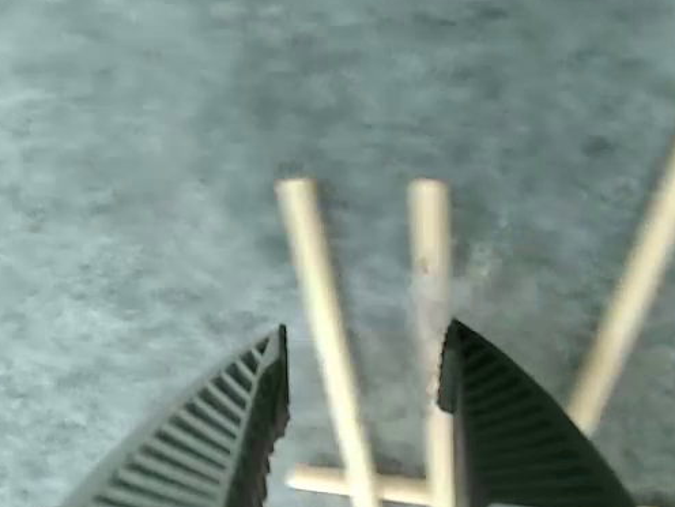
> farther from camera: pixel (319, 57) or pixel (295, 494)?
pixel (295, 494)
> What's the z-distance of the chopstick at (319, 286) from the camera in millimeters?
138 mm
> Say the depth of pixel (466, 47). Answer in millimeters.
123 mm
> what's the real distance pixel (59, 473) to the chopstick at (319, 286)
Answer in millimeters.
83 mm
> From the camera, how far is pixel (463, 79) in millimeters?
125 mm
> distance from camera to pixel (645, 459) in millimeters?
153 mm
